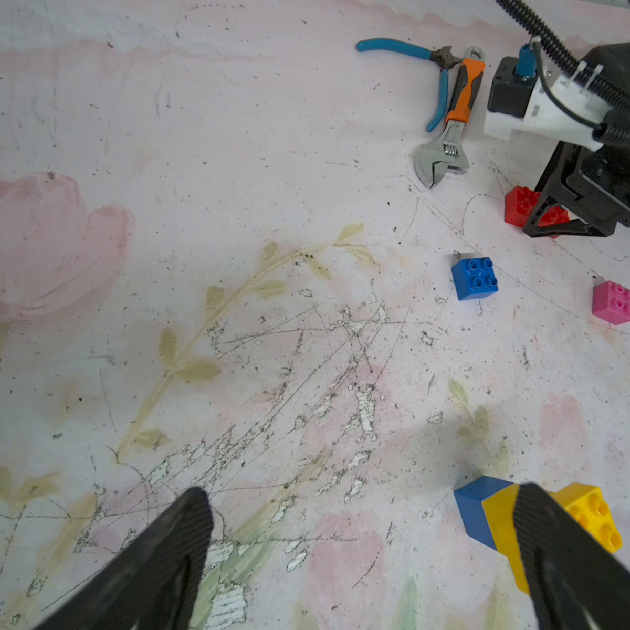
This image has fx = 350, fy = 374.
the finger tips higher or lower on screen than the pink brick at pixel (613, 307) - lower
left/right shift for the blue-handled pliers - 3.5 inches to the right
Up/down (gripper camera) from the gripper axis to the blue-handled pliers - up
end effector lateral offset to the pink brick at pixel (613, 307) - 9.9 inches to the right
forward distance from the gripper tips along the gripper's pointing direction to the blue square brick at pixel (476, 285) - 9.0 inches
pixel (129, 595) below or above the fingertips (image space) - below
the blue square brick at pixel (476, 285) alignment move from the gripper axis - 4.0 inches to the right, 1.6 inches down
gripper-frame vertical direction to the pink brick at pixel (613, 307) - down
